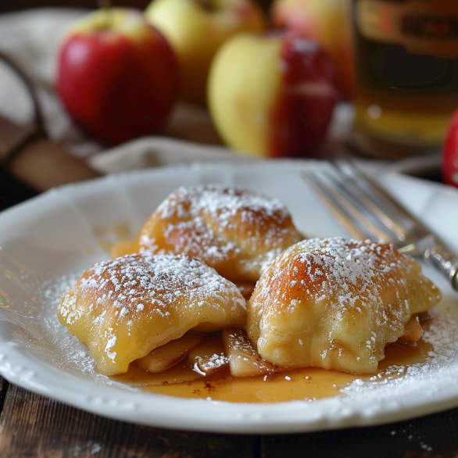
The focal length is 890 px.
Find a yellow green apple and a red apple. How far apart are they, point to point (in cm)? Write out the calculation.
Yellow green apple: at (272, 94), depth: about 50.9 cm
Red apple: at (116, 75), depth: about 52.6 cm
Gap in the image plane: about 9.2 cm
Depth gap = 52.6 - 50.9 = 1.7 cm
Straight-line distance = sqrt(gap in the image plane^2 + depth gap^2) = sqrt(9.2^2 + 1.7^2) = 9.4 cm
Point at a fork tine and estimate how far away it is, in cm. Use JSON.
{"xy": [381, 197], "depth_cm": 42.2}
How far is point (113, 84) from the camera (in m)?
0.53
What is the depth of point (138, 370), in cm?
30.5
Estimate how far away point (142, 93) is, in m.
0.54
